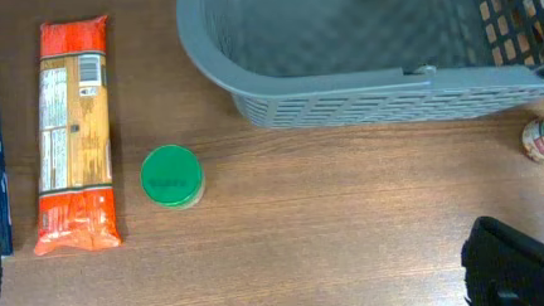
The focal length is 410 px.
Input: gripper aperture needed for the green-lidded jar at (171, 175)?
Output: The span of the green-lidded jar at (171, 175) from edge to edge is 2.6 inches.
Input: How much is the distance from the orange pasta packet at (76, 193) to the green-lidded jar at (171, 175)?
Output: The real-world distance between the orange pasta packet at (76, 193) and the green-lidded jar at (171, 175) is approximately 5.3 inches.
